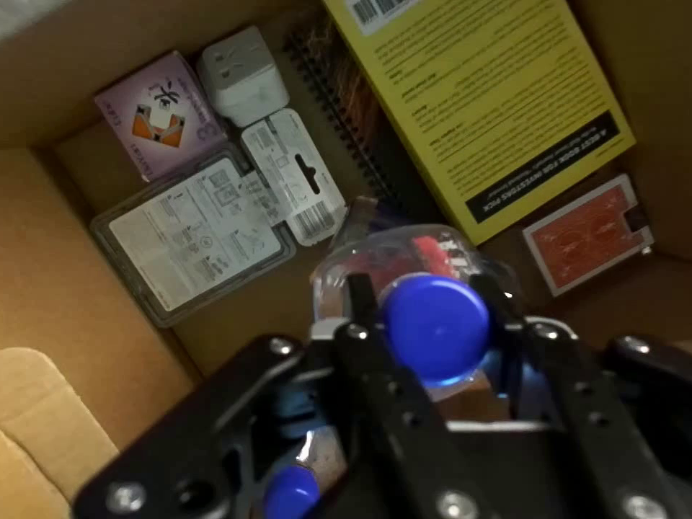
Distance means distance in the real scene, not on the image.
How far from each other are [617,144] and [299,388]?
14.23 inches

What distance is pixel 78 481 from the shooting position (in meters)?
0.23

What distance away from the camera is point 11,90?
0.25 m

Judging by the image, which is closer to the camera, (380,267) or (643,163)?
(380,267)

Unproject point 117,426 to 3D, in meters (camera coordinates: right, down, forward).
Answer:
(-0.128, 0.093, 0.292)

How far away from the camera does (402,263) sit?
186 millimetres

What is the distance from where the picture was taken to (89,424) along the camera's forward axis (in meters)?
0.23

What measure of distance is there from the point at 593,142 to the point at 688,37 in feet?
0.33

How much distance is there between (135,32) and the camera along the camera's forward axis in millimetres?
270

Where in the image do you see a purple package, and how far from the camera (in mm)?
[161,120], 337 mm

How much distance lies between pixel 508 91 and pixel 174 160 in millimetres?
236

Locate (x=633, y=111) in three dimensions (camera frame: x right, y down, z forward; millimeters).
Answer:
(201, -104, 376)

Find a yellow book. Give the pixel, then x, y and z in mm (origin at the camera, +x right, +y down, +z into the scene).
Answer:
[492, 109], at (104, -107, 378)

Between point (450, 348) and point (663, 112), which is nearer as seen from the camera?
point (450, 348)

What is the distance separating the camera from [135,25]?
0.26 meters

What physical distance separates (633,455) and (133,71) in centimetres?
34.1

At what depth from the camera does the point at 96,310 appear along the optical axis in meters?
0.34

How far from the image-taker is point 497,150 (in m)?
0.39

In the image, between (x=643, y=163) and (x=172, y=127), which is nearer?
(x=172, y=127)
